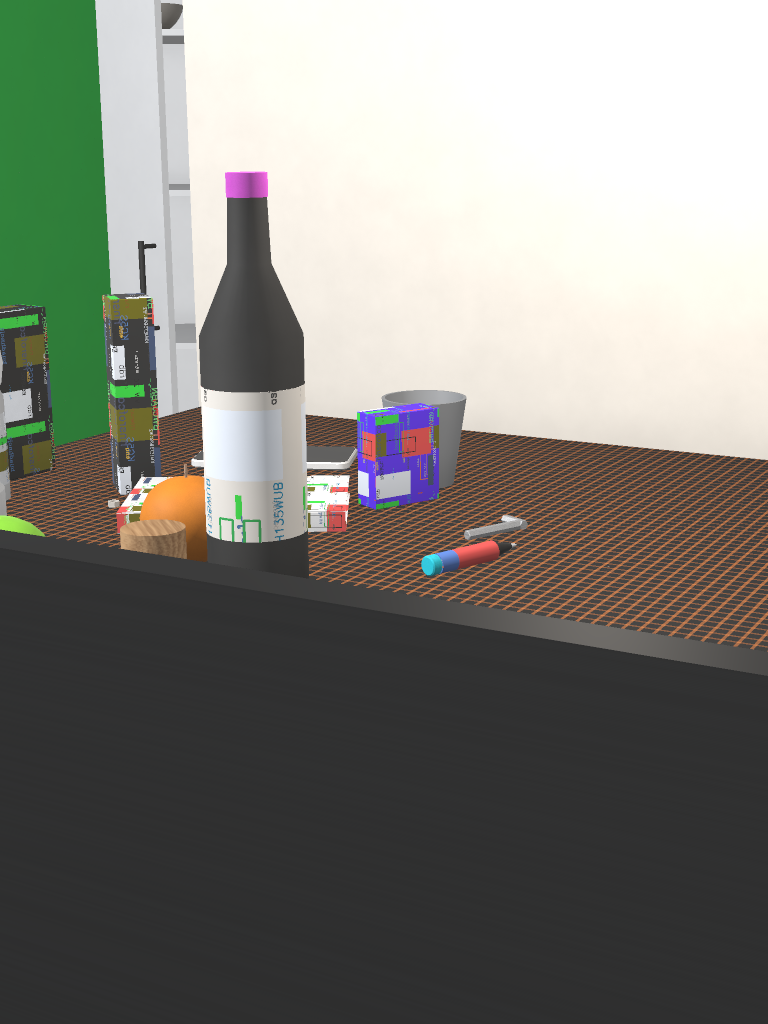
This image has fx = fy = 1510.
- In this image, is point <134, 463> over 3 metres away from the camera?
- No
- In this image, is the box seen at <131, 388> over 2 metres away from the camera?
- No
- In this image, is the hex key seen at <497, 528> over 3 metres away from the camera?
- No
